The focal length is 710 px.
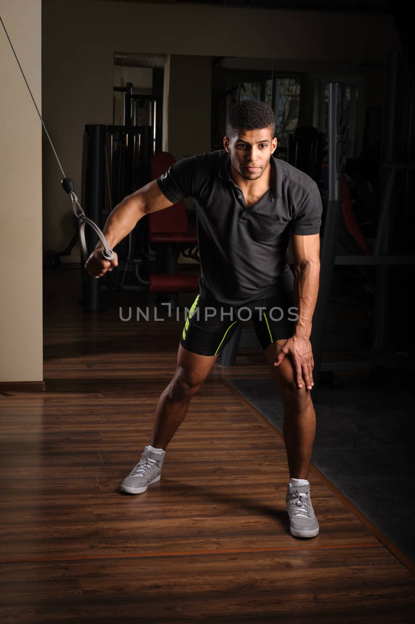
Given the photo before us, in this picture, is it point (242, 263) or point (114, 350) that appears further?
point (114, 350)

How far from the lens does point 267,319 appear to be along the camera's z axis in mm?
2221

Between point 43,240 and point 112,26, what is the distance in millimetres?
2823

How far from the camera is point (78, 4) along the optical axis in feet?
28.5

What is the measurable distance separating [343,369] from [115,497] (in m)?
1.86

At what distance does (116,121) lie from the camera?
905 centimetres

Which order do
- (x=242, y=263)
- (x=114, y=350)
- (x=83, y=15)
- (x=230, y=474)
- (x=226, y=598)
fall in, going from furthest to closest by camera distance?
(x=83, y=15) > (x=114, y=350) > (x=230, y=474) > (x=242, y=263) > (x=226, y=598)

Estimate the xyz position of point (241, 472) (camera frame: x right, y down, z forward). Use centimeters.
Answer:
(13, 62, 272)

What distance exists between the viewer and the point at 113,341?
200 inches

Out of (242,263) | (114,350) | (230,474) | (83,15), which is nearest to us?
(242,263)

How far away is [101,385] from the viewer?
393cm

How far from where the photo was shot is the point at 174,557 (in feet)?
6.68

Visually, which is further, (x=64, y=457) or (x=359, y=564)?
(x=64, y=457)

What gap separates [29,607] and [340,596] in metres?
0.80

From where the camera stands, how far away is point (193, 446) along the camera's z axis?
117 inches

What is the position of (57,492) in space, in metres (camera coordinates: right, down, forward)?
(-0.53, 0.63, 2.47)

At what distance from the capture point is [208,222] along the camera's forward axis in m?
2.17

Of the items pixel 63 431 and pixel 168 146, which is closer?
pixel 63 431

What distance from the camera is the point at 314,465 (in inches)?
111

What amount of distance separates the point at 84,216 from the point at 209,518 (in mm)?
1107

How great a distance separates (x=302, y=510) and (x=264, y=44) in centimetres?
779

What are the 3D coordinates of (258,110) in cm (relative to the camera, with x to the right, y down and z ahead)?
(15, -57, 201)

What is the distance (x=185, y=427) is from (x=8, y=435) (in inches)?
30.7
